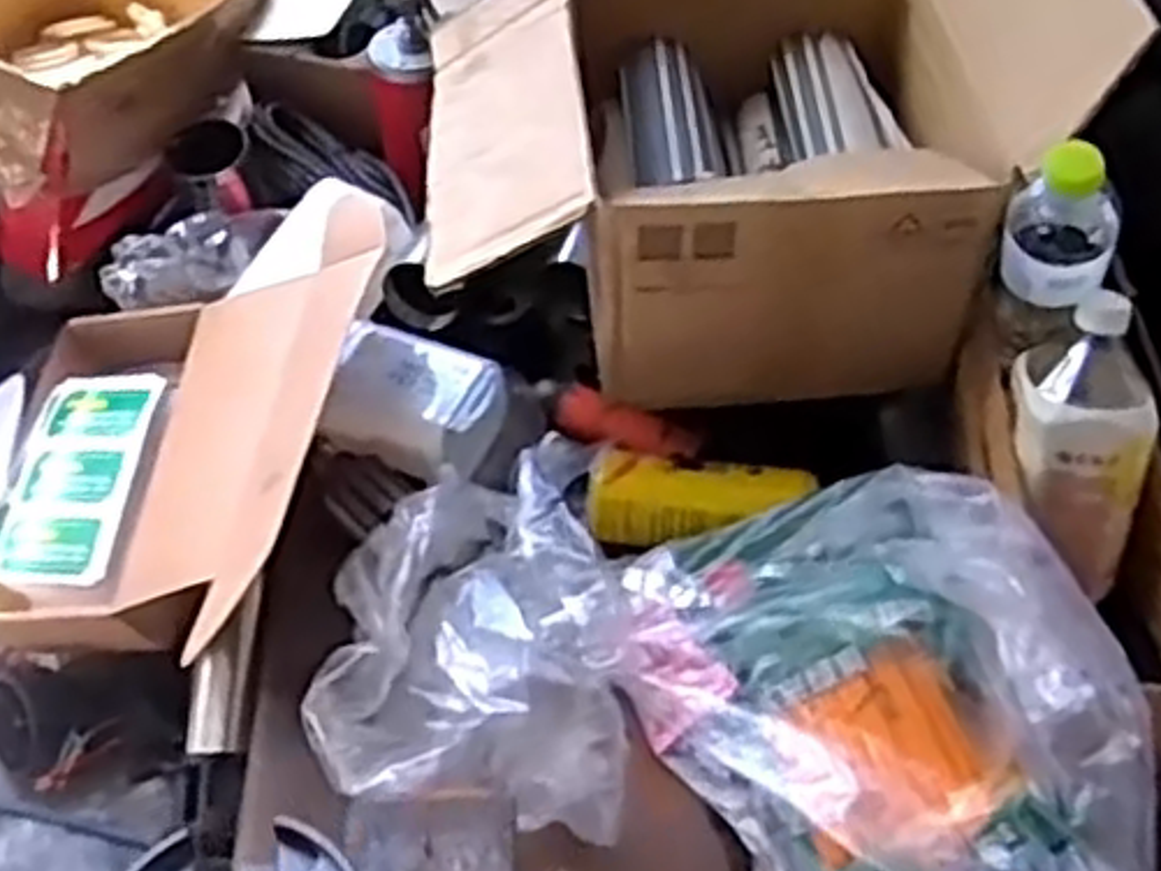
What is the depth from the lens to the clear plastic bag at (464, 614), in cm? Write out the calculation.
Edges: (546, 435), (546, 827)
Physical size across the line of sight ≈ 25.5 cm
Size in pixels = 827 − 435 = 392 px
Focal length ≈ 1330 px
Depth = focal length × physical size / size in pixels = 1330 × 25.5 / 392 = 86.5 cm
